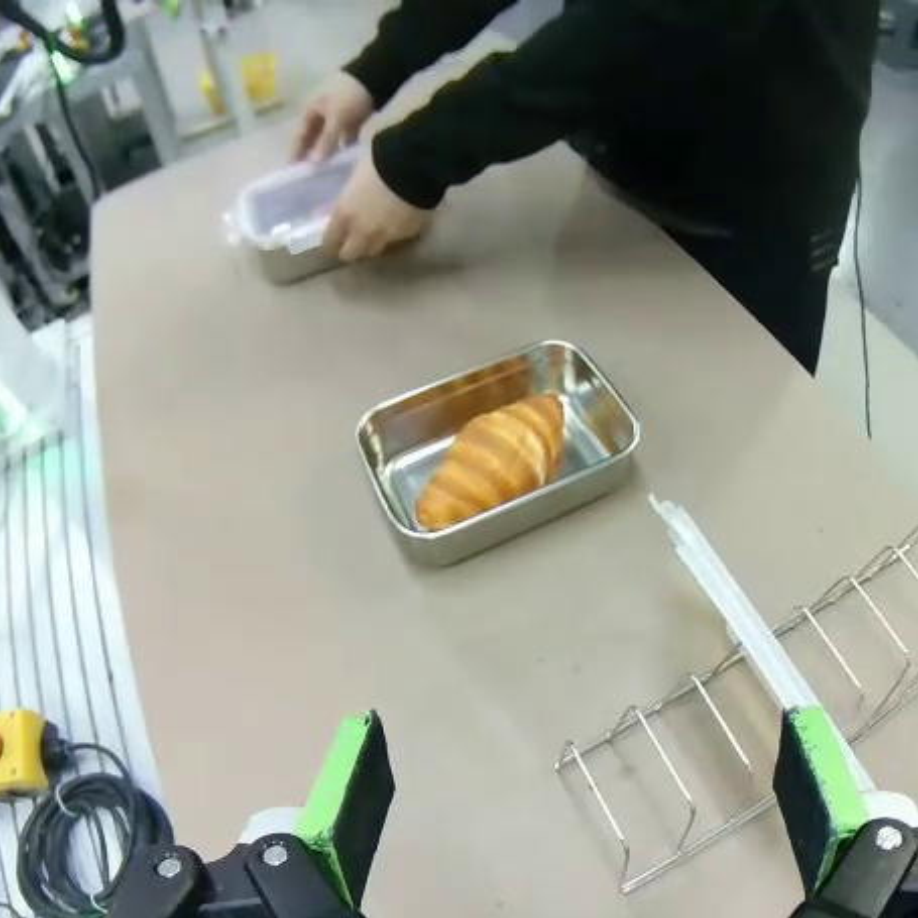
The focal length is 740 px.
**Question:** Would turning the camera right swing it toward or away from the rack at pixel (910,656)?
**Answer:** toward

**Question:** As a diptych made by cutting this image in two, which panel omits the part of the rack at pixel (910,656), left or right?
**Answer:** left

